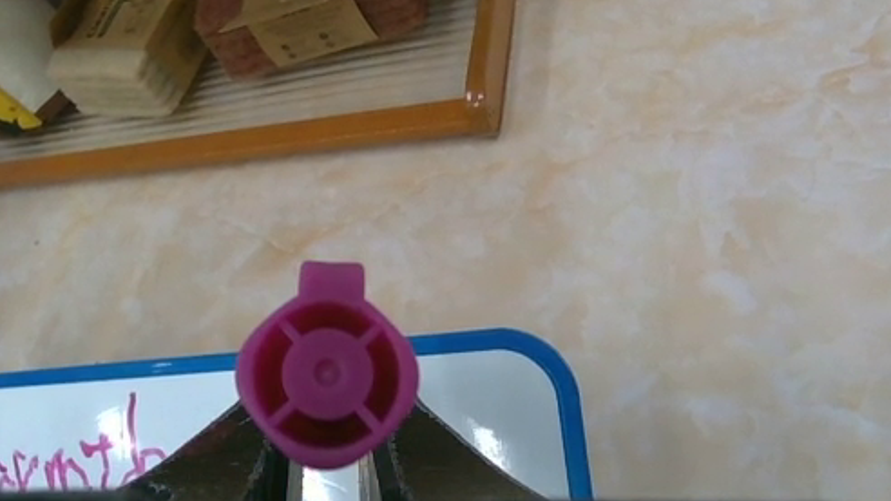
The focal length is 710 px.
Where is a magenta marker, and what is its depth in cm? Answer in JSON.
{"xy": [328, 373], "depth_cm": 7.1}
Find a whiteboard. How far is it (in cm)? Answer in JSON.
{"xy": [84, 427], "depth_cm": 25.6}
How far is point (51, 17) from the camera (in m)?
0.57
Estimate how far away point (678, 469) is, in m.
0.29
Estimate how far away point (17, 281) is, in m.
0.54
